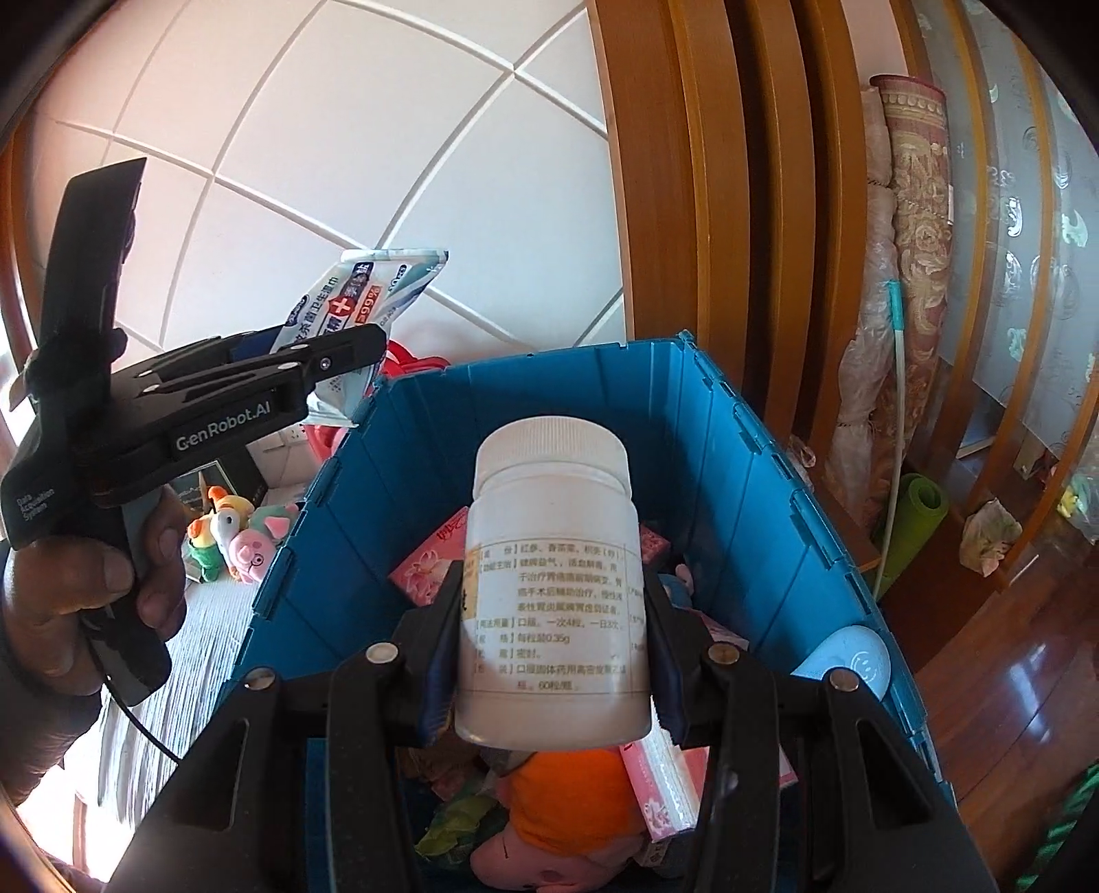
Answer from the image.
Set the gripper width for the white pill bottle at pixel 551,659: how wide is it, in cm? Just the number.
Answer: 4.1
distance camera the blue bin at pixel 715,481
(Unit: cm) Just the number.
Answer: 40.0
